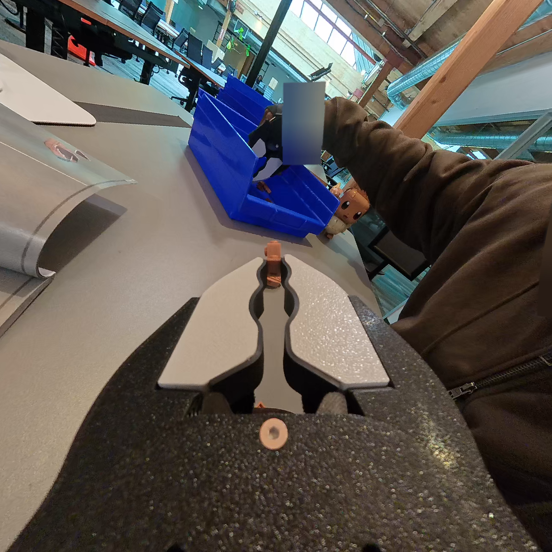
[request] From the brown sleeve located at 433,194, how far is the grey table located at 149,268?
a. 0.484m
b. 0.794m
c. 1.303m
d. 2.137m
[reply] a. 0.484m
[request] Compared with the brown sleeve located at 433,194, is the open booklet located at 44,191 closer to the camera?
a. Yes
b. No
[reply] a. Yes
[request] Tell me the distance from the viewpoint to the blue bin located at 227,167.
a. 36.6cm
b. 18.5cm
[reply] a. 36.6cm
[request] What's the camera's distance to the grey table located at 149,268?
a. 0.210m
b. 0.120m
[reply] a. 0.210m
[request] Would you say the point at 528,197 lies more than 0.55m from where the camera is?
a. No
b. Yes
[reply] a. No
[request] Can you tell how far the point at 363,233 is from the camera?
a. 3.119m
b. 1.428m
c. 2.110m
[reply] b. 1.428m
